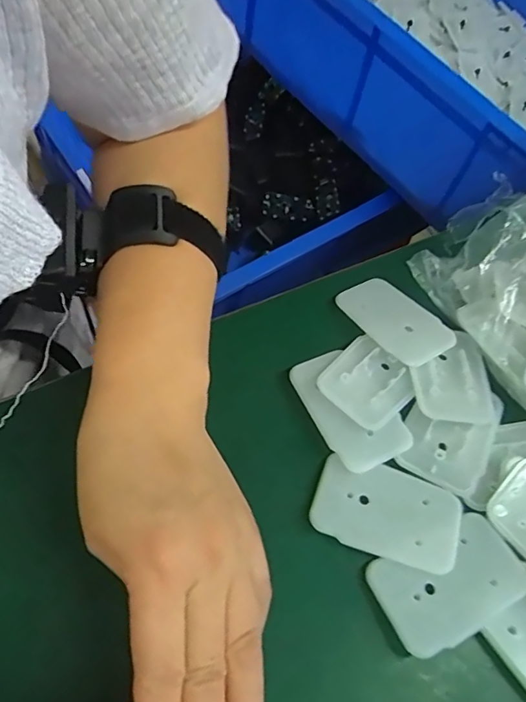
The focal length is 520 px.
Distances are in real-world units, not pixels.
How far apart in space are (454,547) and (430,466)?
0.039 meters

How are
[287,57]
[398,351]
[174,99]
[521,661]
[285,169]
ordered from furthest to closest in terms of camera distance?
[285,169] → [287,57] → [398,351] → [174,99] → [521,661]

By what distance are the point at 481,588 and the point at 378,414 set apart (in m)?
0.091

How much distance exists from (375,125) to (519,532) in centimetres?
41.4

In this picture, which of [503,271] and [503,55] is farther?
[503,55]

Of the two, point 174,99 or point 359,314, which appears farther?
point 359,314

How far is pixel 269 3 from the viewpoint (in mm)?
563

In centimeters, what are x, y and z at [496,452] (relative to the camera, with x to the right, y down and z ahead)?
(12.1, 5.2, 26.7)

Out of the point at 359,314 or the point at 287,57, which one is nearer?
the point at 359,314

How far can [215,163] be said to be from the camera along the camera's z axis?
299 mm

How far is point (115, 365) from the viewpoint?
22.1 centimetres

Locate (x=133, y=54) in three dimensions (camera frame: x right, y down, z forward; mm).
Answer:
(-57, -129, 225)

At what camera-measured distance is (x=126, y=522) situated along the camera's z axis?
189 millimetres

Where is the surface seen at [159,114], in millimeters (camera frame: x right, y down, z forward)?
(-51, -117, 255)

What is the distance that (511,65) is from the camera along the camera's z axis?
1.917 feet

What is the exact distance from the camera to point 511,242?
29.9 cm

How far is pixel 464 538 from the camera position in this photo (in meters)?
0.242

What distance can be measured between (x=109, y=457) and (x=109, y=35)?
17.2 centimetres

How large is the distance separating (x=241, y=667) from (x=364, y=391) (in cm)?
14.2

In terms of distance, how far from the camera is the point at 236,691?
0.193m

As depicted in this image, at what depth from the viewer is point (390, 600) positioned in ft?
0.748

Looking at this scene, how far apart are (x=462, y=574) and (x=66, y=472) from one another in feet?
0.634

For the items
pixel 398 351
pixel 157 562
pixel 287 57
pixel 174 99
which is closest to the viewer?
pixel 157 562
